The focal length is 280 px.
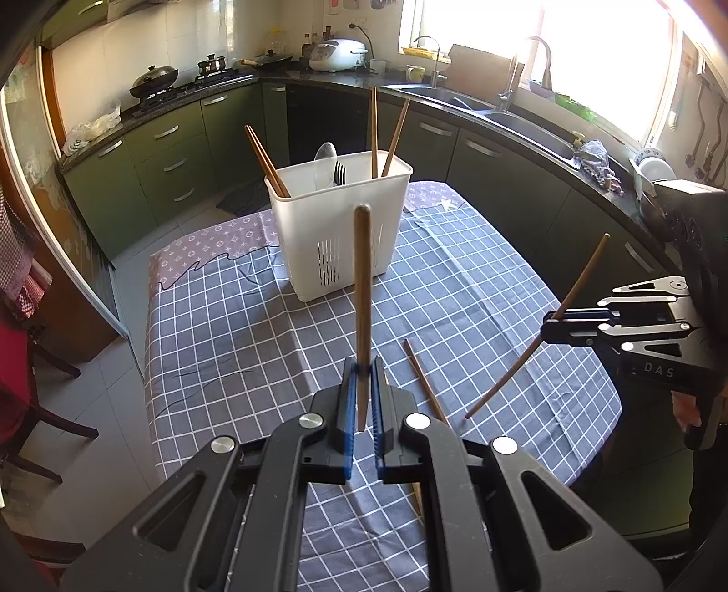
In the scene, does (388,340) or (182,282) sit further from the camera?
(182,282)

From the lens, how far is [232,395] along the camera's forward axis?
0.268 meters

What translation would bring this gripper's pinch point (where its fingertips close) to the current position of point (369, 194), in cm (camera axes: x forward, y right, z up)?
(12.5, 0.8, 13.4)

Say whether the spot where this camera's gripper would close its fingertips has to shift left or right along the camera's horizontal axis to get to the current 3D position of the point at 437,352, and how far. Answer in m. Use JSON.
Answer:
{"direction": "right", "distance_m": 0.088}

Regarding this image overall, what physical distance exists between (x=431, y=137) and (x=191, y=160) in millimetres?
1327

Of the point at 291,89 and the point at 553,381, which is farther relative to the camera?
the point at 291,89

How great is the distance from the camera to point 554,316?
0.530 feet

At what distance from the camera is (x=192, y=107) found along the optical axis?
3.410ft

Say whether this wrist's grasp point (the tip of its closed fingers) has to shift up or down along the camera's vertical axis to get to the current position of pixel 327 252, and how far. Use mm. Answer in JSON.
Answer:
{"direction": "up", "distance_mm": 83}

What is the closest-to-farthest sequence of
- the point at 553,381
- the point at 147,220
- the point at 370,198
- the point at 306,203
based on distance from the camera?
the point at 306,203 < the point at 370,198 < the point at 553,381 < the point at 147,220

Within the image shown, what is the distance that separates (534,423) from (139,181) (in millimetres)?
1825

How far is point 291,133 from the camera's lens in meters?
1.350

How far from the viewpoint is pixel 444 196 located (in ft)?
1.705

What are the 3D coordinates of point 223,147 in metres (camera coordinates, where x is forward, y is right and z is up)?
(1.371, -0.841, 0.912)

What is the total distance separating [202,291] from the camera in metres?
0.348

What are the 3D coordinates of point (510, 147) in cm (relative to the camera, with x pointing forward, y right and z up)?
(65.5, 43.9, 44.5)

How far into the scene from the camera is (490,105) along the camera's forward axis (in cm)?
93.4

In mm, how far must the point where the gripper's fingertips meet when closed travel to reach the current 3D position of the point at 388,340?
195

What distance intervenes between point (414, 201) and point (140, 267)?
1.600 m

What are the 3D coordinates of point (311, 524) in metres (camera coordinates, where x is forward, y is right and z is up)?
(0.195, -0.047, -0.210)

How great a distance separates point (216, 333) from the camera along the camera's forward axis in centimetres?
31.1

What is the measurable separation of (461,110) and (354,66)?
904mm

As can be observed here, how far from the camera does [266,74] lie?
1189 millimetres

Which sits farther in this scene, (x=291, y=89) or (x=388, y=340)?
(x=291, y=89)

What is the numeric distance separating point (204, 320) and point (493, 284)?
40.9cm

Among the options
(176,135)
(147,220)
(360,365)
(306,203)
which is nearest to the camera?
(360,365)

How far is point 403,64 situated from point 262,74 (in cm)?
83.3
